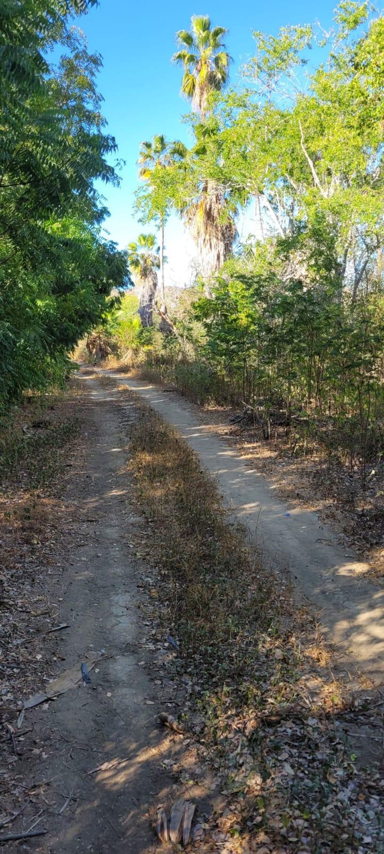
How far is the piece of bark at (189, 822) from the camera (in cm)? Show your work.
Opposite edges: (191, 802), (184, 847)
Actual span: about 21.8 cm
Apparent span = sqrt((191 - 184)^2 + (847 - 802)^2) = 46 px
Focal length: about 550 px
Depth = focal length * actual span / apparent span = 550 * 21.8 / 46 = 260.7 cm
